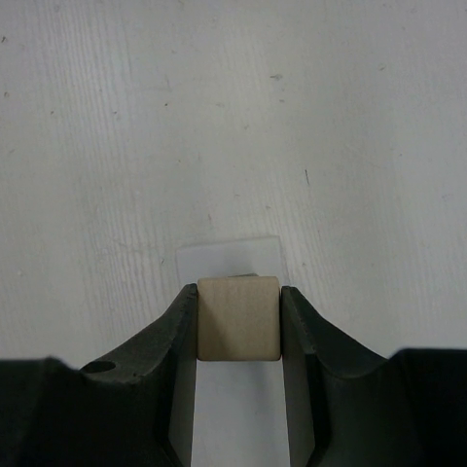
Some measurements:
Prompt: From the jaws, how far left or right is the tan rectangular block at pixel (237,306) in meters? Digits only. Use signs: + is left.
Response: 0.002

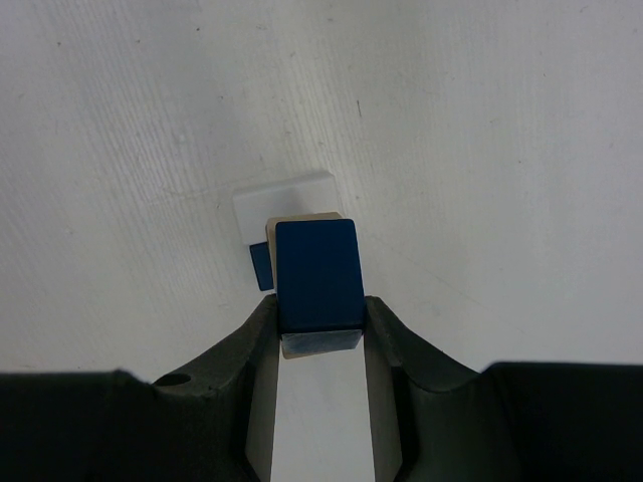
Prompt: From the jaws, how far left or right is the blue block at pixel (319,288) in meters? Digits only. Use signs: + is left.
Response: 0.002

